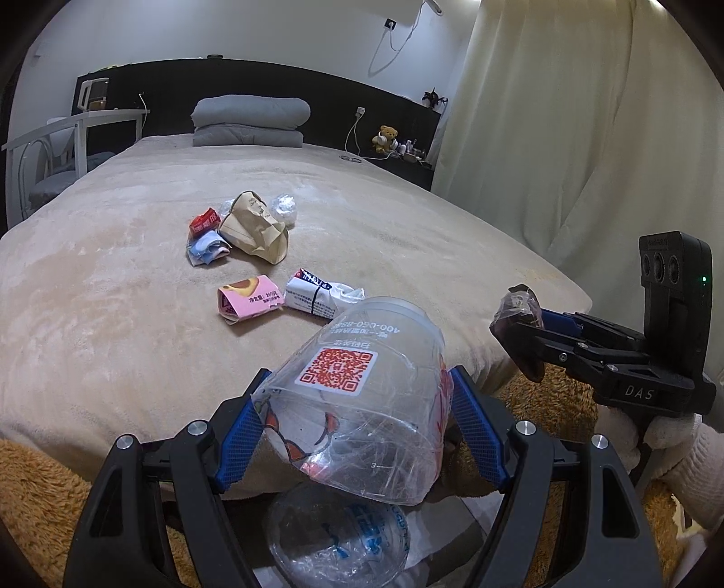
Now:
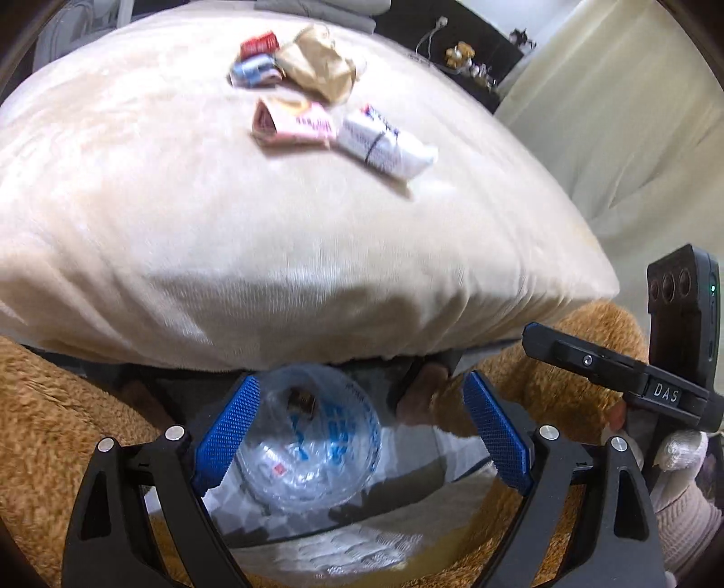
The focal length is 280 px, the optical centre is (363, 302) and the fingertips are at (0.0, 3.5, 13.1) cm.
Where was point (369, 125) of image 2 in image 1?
[306, 286]
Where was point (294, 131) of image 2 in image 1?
[250, 312]
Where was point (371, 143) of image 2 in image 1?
[311, 300]
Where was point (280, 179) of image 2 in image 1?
[251, 353]
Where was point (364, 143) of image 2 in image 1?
[306, 301]
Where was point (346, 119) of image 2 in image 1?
[287, 286]
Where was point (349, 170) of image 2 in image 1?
[300, 328]
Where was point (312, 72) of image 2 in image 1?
[252, 240]
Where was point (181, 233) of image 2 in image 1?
[194, 410]
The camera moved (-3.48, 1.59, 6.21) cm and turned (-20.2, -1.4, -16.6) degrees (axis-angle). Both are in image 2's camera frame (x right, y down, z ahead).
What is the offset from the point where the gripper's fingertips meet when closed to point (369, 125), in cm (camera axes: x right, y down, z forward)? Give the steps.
In image 1: (306, 286)
Lens distortion: too large to triangulate
Estimated depth ~ 18.3 cm
Right of the camera ~ 0.5 cm
Down from the camera ~ -13.5 cm
From the fingertips = (right, down, depth) - fingertips = (0.5, -13.5, 18.3) - (0.0, 3.5, 13.1) = (0.5, -17.0, 5.2) cm
Between the fingers? no
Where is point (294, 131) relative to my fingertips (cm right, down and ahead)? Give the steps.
In image 1: (250, 312)
Lens distortion: too large to triangulate
Estimated depth ~ 16.3 cm
Right of the camera ~ -4.8 cm
Down from the camera ~ -11.8 cm
From the fingertips = (right, down, depth) - fingertips = (-4.8, -11.8, 16.3) - (0.0, 3.5, 13.1) = (-4.8, -15.3, 3.2) cm
Between the fingers? no
